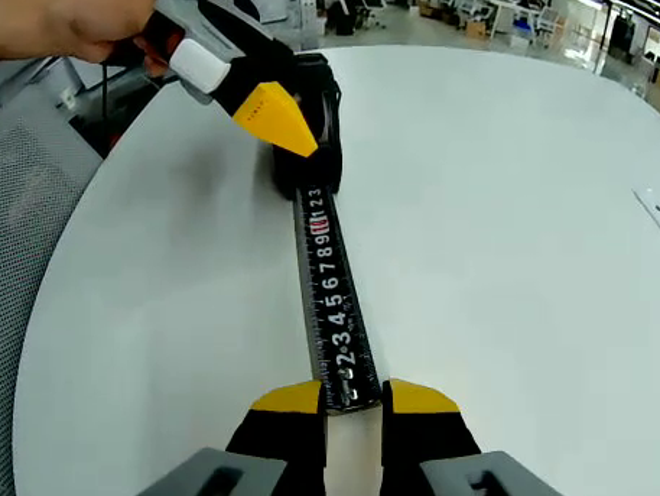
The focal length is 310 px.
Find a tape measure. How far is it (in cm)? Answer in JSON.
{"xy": [338, 337], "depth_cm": 12.9}
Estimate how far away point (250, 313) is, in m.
0.151
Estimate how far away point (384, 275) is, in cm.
16.6
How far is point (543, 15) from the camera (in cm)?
316.8
